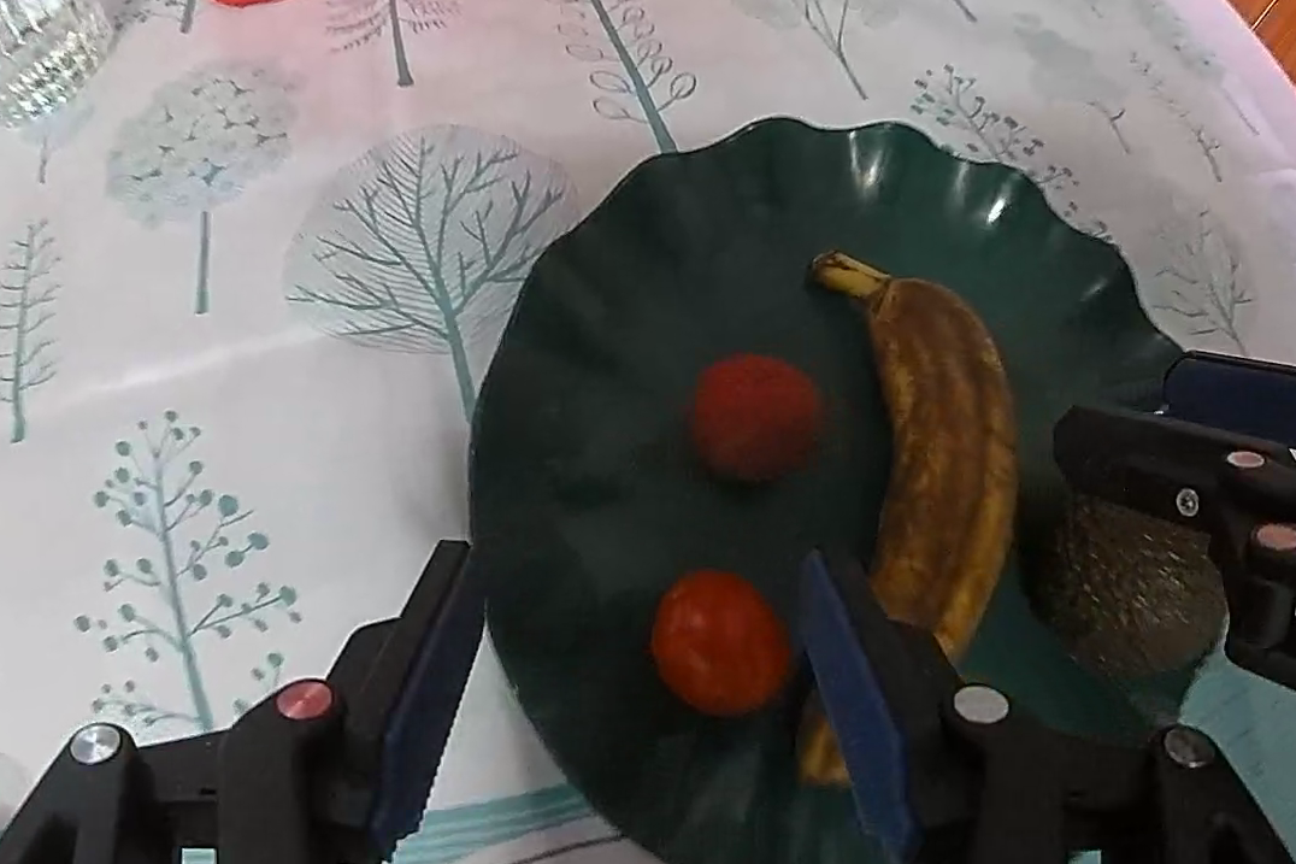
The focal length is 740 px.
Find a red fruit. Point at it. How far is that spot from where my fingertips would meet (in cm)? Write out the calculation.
Where the fingertips would meet: at (631, 566), depth ~ 13.1 cm
Red fruit: at (754, 407), depth ~ 18.8 cm
Forward = object depth - fingertip depth = 18.8 - 13.1 = 5.7 cm
Right of the fingertips ~ 3.1 cm
Down from the fingertips ~ -2.6 cm
Distance = sqrt(forward**2 + right**2 + down**2) = sqrt(5.7**2 + 3.1**2 + (-2.6)**2) = 7.0 cm
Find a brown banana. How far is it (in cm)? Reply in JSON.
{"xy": [941, 375], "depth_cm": 18.5}
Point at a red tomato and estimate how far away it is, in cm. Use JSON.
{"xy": [720, 647], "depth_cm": 16.2}
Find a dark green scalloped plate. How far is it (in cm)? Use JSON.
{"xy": [593, 505], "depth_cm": 18.9}
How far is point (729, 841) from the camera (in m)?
0.151
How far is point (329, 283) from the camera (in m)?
0.223
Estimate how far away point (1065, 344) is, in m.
0.223
